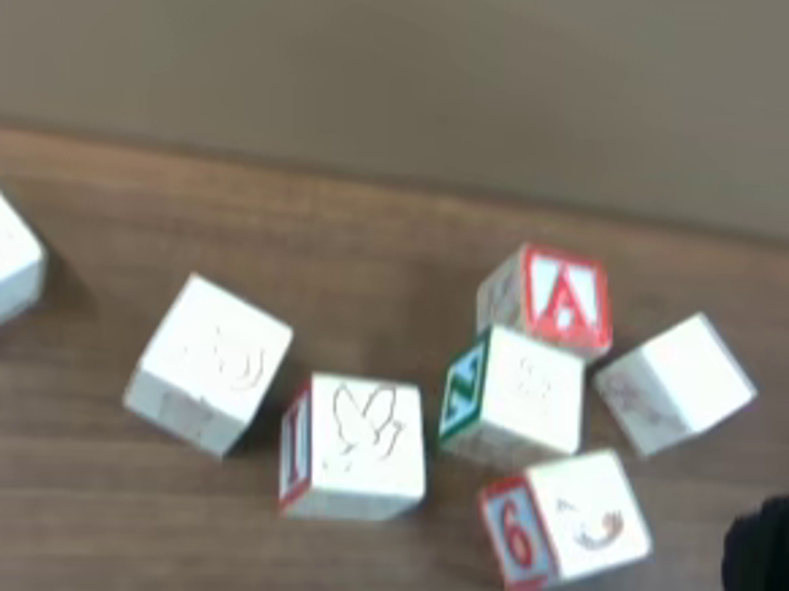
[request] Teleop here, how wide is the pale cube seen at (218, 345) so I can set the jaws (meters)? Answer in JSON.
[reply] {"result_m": 0.030}
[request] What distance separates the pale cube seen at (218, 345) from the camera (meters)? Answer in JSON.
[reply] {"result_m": 0.216}
